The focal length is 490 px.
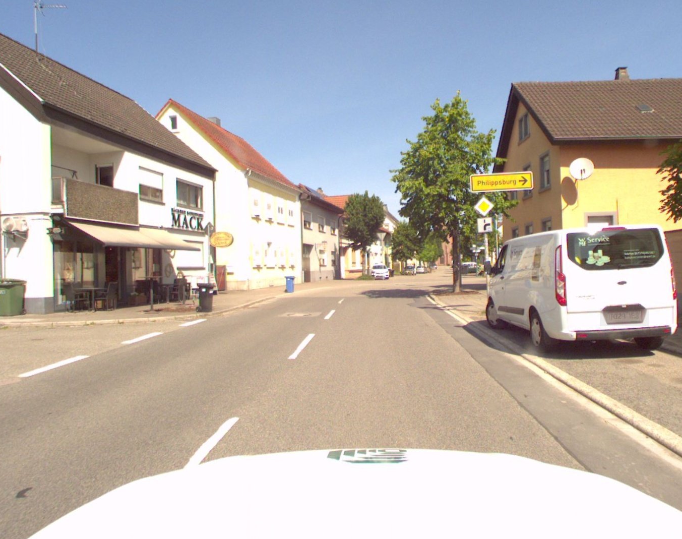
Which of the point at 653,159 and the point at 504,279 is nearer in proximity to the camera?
the point at 504,279

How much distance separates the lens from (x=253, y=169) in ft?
101

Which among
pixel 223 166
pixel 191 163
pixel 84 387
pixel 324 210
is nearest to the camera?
pixel 84 387

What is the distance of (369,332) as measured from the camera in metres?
11.0

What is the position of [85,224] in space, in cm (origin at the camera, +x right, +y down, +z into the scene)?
(-853, -151, 1675)

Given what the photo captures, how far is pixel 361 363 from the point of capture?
7732 mm

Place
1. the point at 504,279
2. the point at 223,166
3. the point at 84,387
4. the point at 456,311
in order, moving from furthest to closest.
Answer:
the point at 223,166 → the point at 456,311 → the point at 504,279 → the point at 84,387

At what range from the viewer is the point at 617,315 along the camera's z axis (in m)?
7.00

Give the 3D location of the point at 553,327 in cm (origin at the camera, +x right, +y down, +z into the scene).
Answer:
(323, 87, 731)

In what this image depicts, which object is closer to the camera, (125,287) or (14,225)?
(14,225)

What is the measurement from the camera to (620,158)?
19.1 metres

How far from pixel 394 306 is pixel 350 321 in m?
4.89

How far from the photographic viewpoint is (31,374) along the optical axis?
290 inches

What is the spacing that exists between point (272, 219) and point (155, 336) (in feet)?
74.9

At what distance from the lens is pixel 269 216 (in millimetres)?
32866

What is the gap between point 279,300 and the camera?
75.1 ft

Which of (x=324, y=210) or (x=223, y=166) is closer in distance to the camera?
(x=223, y=166)

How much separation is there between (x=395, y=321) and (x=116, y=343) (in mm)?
6721

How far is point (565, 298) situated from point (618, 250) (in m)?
2.35

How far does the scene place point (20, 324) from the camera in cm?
1302

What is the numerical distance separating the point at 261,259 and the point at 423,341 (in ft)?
74.7

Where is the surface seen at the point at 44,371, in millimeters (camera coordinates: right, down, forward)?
(-4501, 1528, 7657)

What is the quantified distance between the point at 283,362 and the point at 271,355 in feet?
2.47
